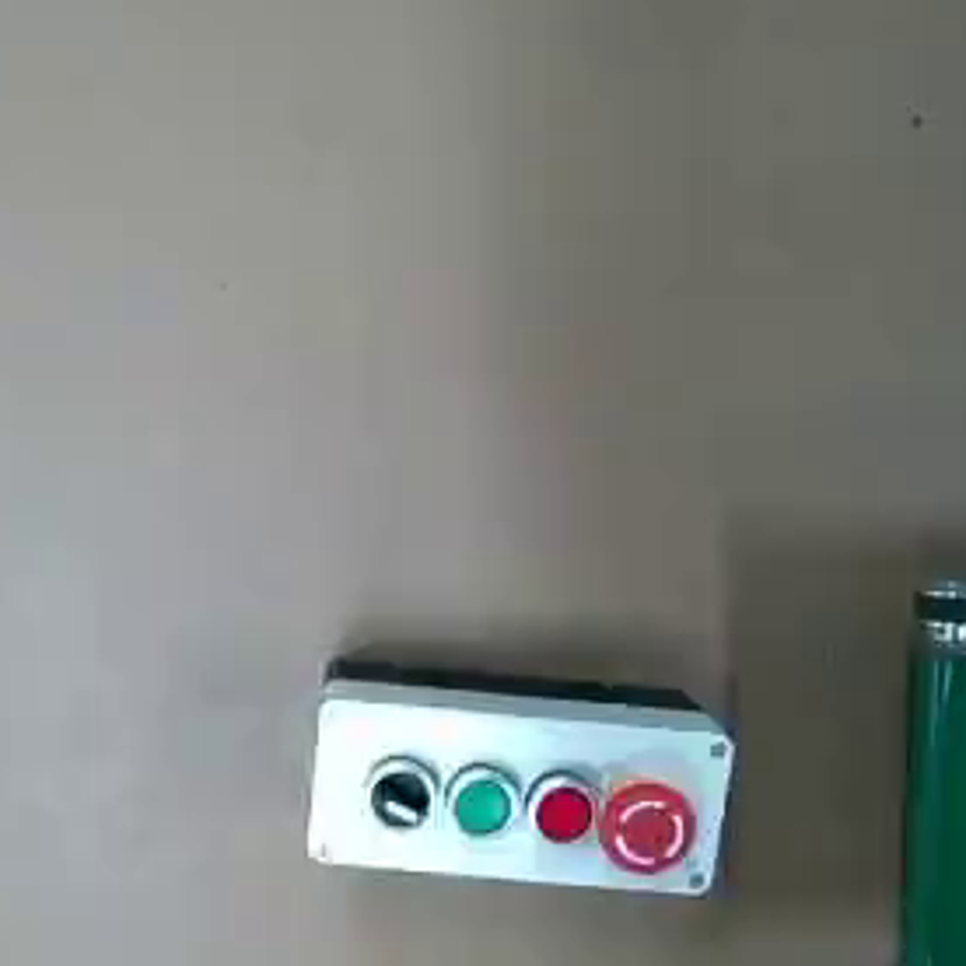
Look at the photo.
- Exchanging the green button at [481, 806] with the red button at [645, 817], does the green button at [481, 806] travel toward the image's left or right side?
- right
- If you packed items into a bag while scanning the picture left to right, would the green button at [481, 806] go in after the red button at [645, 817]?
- no
